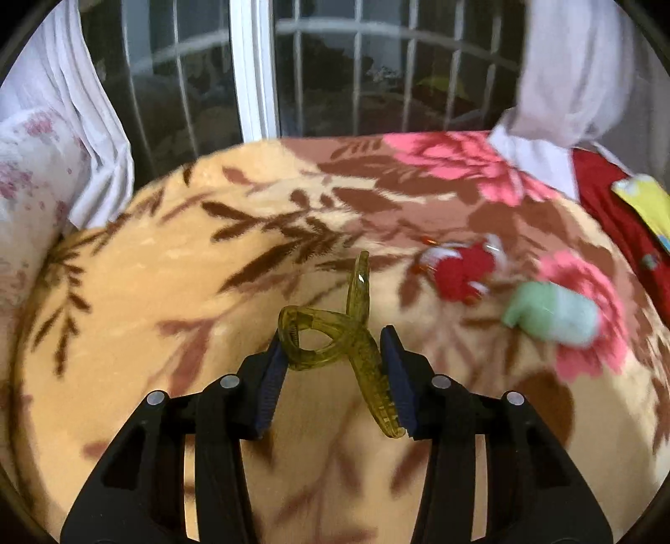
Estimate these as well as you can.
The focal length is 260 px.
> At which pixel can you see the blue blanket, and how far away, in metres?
not visible
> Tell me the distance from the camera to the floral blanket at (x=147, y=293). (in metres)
0.188
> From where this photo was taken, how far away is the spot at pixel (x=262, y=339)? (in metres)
0.168
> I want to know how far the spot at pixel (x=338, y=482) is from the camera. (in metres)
0.110
